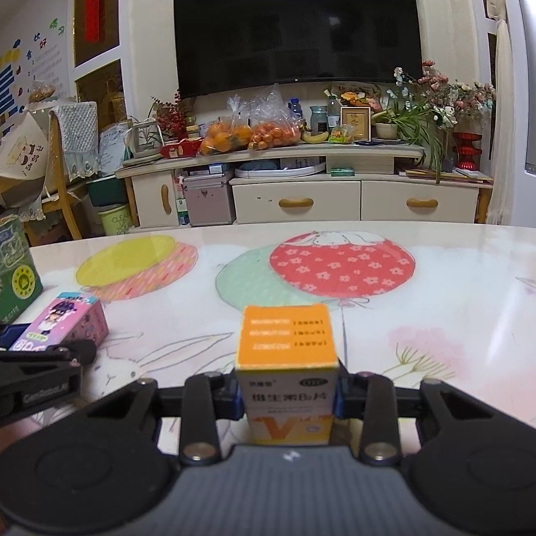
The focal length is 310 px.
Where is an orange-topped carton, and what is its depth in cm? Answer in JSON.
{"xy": [287, 361], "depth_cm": 9.1}
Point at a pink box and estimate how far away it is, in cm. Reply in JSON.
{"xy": [74, 317], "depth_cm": 16.9}
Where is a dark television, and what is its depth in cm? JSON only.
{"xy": [229, 43], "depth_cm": 104.0}
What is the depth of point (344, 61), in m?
1.053
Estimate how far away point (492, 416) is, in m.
0.061
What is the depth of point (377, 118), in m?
1.123
